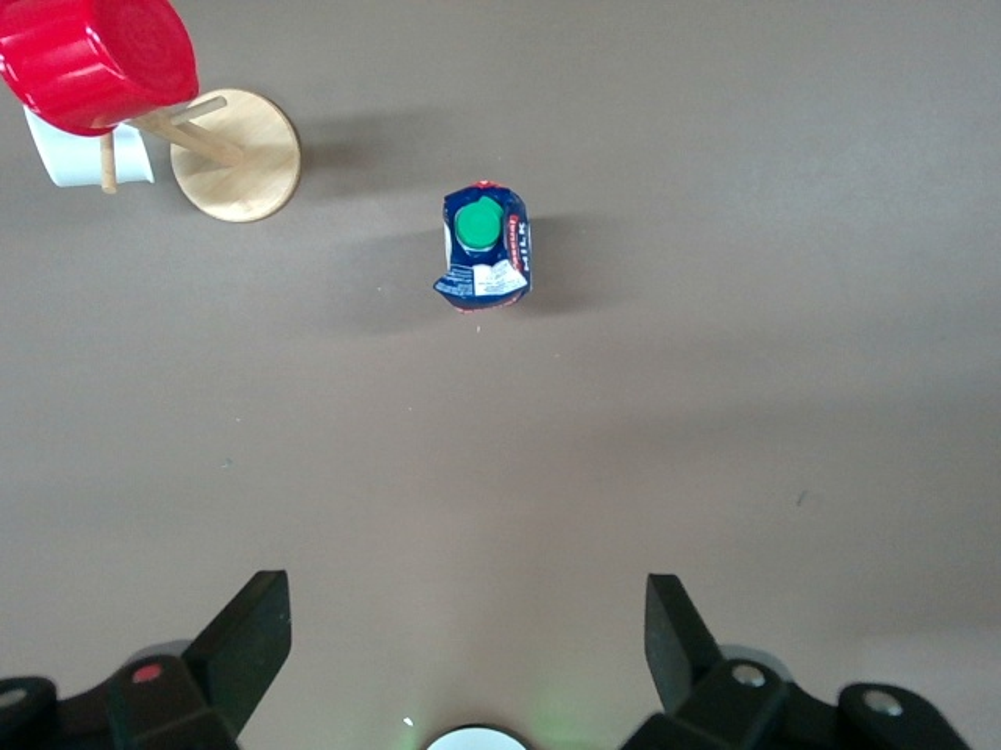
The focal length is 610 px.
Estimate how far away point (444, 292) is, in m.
0.428
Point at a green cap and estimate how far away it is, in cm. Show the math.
Position in the image: (477, 219)
Opposite edges: (479, 199), (479, 249)
Apparent size = 249 - 199 = 50 px
Real size: about 3.5 cm
Depth = focal length * real size / apparent size = 610 * 3.5 / 50 = 42.7 cm
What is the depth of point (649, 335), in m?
0.627
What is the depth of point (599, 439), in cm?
64.6
